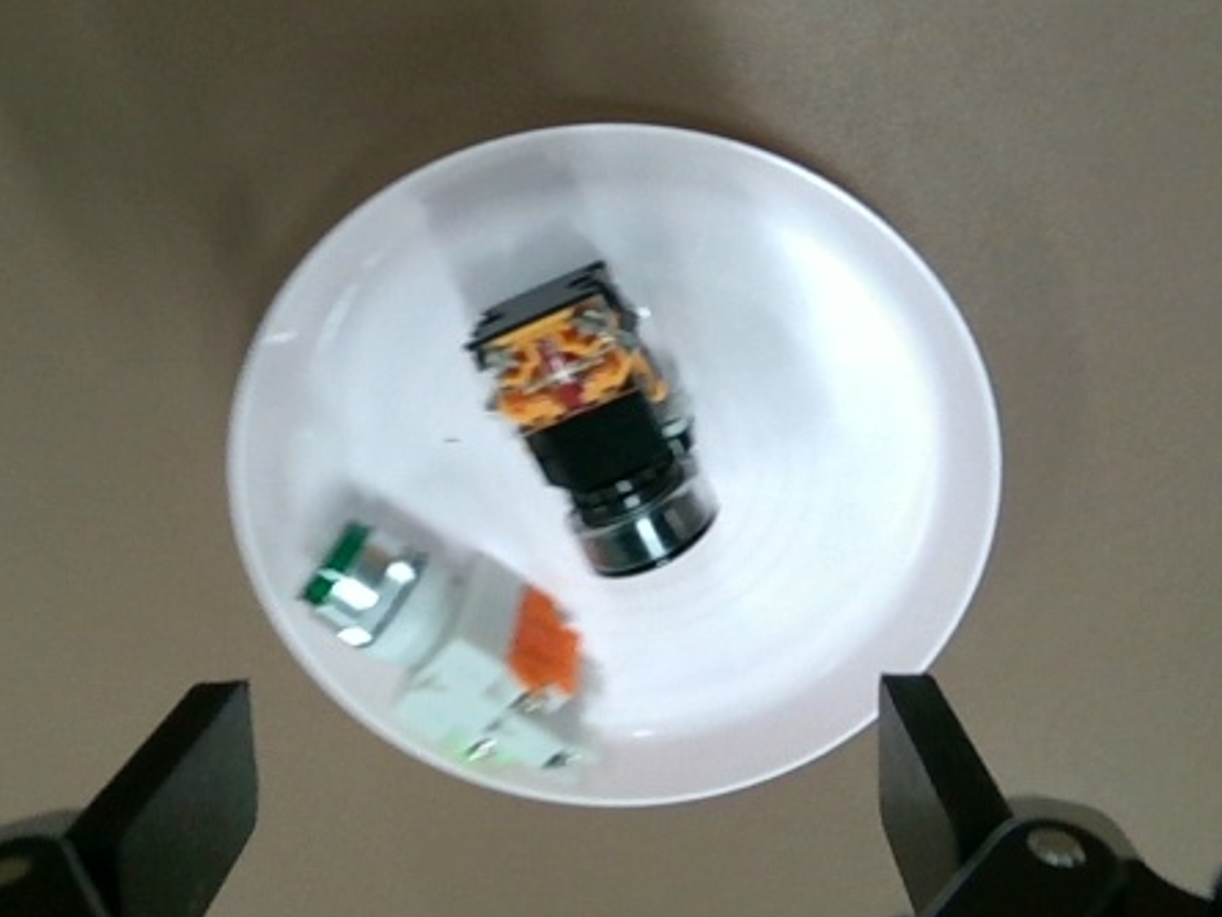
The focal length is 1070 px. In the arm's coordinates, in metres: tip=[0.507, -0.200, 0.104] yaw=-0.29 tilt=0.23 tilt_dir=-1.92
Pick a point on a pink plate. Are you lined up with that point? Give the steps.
Pink plate: at (852, 330)
Where the gripper would land: (587, 460)
Offset right in the picture ≈ 0.063 m
Offset up in the picture ≈ 0.021 m
Picture right, in the arm's axes = (cos(yaw), sin(yaw)) = (cos(-0.29), sin(-0.29)) = (0.958, -0.286)
Picture up, in the arm's axes = (-sin(yaw), cos(yaw)) = (0.286, 0.958)
Move = offset right · picture right + offset up · picture up = 0.063 · (0.958, -0.286) + 0.021 · (0.286, 0.958) = (0.066, 0.002) m
New position = tip + move = (0.507, -0.200) + (0.066, 0.002) = (0.573, -0.198) m
Length of the move = √(0.066² + 0.002²) = 0.066 m
Lined up (within 0.02 m)? 0.066 ≥ 0.02, so no
